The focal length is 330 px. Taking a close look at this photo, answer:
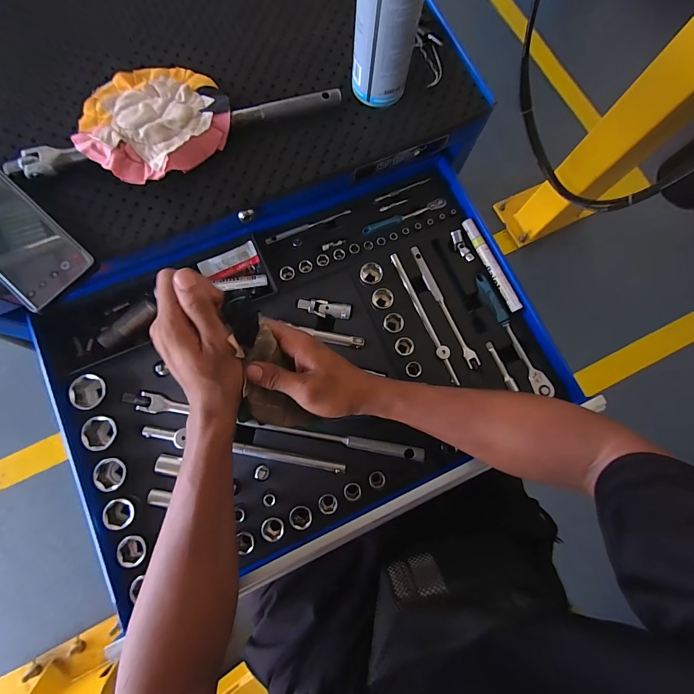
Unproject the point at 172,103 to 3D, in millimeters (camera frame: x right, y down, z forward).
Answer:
(-196, -274, 376)

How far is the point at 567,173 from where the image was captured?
102.9 centimetres

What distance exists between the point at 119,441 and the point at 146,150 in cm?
32.5

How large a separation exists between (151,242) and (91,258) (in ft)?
0.19

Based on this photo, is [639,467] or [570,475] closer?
[639,467]

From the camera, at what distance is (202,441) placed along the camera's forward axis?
0.30 meters

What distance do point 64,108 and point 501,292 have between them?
571 millimetres

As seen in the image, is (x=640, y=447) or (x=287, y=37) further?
(x=287, y=37)

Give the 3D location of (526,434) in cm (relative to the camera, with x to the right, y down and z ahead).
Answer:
(17.4, 8.5, 32.4)

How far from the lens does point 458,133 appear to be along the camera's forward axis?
42.7 cm

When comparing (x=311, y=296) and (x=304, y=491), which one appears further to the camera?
(x=311, y=296)

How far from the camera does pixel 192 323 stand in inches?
10.97

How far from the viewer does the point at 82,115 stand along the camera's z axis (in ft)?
1.26

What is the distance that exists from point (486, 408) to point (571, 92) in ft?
5.31

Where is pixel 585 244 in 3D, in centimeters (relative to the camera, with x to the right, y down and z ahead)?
(105.3, -45.4, 147.5)

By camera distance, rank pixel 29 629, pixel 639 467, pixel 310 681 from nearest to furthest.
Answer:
pixel 639 467 < pixel 310 681 < pixel 29 629

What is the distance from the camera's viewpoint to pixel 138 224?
0.37 meters

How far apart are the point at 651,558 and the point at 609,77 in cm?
210.0

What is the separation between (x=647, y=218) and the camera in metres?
1.23

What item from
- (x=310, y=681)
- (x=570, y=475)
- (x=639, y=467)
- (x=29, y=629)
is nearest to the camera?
(x=639, y=467)

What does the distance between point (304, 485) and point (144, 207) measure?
363mm

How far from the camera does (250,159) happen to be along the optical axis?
380mm

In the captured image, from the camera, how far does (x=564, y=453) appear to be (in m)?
0.31
